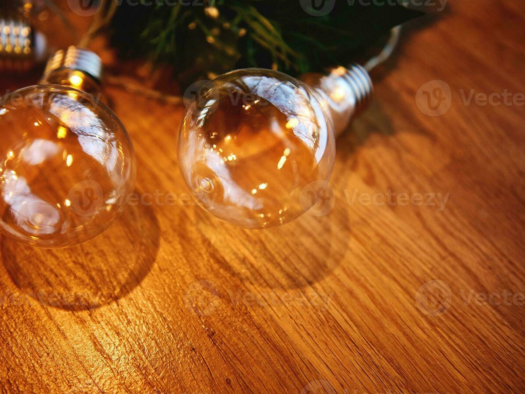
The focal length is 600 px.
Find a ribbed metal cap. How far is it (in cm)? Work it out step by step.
Position in the image: (76, 62)
Edges: (49, 60), (102, 65)
Span in pixels = sqrt((102 - 49)^2 + (65 - 60)^2) = 53 px
True span: about 2.7 cm
Depth = focal length * true span / span in pixels = 600 * 2.7 / 53 = 30.6 cm
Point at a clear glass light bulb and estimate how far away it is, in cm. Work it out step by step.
Position in the image: (52, 157)
Edges: (31, 244), (77, 49)
Span in pixels = sqrt((77 - 31)^2 + (244 - 49)^2) = 200 px
True span: about 8.7 cm
Depth = focal length * true span / span in pixels = 600 * 8.7 / 200 = 26.1 cm
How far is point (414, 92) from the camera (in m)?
0.361
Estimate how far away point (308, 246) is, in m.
0.297
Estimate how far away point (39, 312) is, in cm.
26.8
